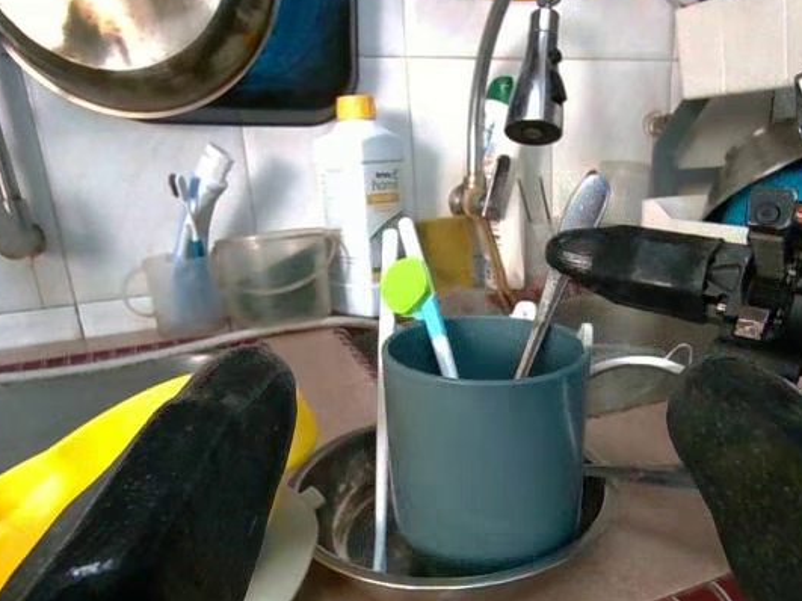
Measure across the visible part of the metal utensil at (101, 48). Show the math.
Actual size ~ 22.0 cm
Opposite edges: (8, 48), (262, 48)
Size in pixels = 262 - 8 = 254 px
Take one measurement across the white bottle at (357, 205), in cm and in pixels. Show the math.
Actual size ~ 8.4 cm
Opposite edges: (323, 209), (403, 202)
Size in pixels = sqrt((403 - 323)**2 + (209 - 202)**2) = 80 px
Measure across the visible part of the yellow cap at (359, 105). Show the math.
Actual size ~ 3.8 cm
Opposite edges: (337, 107), (375, 105)
Size in pixels = sqrt((375 - 337)**2 + (107 - 105)**2) = 38 px
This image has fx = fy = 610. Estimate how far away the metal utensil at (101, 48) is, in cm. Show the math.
Depth = focal length * actual size / size in pixels = 610 * 22.0 / 254 = 52.8 cm
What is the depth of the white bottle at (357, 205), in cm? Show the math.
Depth = focal length * actual size / size in pixels = 610 * 8.4 / 80 = 64.0 cm
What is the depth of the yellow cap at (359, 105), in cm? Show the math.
Depth = focal length * actual size / size in pixels = 610 * 3.8 / 38 = 61.0 cm
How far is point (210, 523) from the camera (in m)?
0.067
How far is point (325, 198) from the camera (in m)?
0.640
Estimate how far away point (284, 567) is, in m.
0.216
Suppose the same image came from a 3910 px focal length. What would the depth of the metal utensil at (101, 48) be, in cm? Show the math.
Depth = focal length * actual size / size in pixels = 3910 * 22.0 / 254 = 338.7 cm
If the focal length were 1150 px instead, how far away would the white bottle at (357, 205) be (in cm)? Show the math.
Depth = focal length * actual size / size in pixels = 1150 * 8.4 / 80 = 120.8 cm
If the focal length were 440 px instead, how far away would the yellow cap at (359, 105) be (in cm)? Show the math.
Depth = focal length * actual size / size in pixels = 440 * 3.8 / 38 = 44.0 cm
